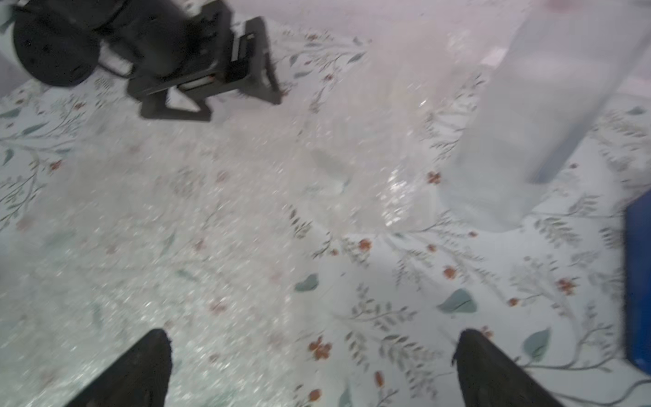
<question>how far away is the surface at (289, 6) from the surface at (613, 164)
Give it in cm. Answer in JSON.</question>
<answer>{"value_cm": 52.9}</answer>
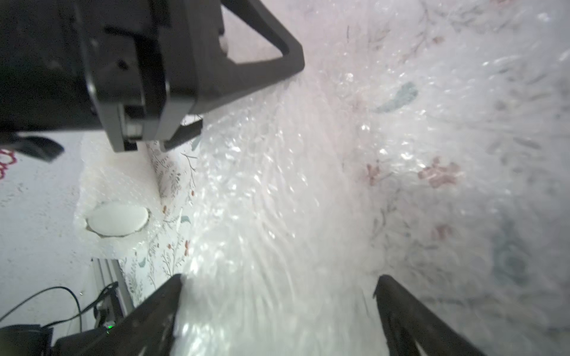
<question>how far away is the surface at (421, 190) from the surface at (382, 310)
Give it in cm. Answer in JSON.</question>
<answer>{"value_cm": 6.2}</answer>
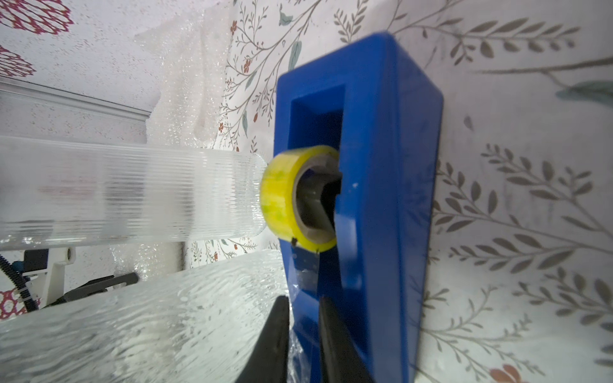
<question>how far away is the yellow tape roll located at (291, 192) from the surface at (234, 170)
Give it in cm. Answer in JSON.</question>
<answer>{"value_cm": 14.2}</answer>
